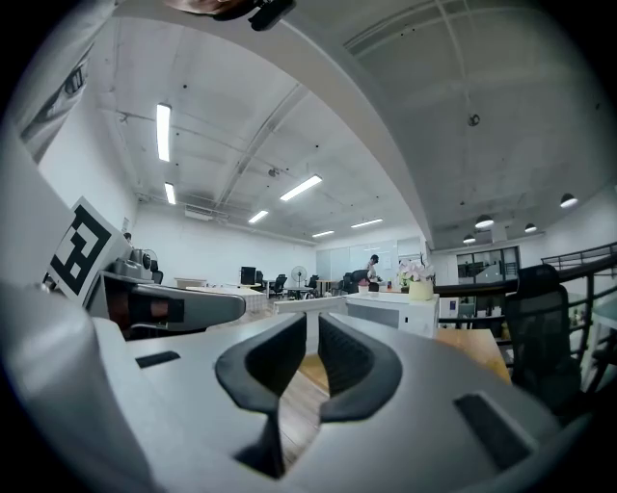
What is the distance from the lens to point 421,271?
0.490 m

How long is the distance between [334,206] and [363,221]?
124.8 cm

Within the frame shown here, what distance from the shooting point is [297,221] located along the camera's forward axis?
553.9 centimetres

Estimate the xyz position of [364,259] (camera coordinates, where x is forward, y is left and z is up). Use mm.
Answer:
(4912, -1801, -565)

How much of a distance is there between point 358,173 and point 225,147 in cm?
282.2

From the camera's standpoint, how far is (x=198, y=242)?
4.116 metres

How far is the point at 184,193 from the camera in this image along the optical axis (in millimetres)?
3466

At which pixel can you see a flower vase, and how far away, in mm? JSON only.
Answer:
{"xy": [418, 284], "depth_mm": 491}

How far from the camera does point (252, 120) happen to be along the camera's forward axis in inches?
69.08

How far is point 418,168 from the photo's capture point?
1.950 metres

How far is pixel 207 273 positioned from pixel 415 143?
19.256 feet

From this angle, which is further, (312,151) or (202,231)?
(202,231)

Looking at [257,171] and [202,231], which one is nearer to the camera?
[257,171]

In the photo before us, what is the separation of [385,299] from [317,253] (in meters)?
4.915

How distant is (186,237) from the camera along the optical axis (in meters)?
3.923

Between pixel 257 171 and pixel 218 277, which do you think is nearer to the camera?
pixel 257 171

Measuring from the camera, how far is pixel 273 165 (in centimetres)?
282.7

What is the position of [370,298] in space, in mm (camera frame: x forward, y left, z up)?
(611, -259, -252)
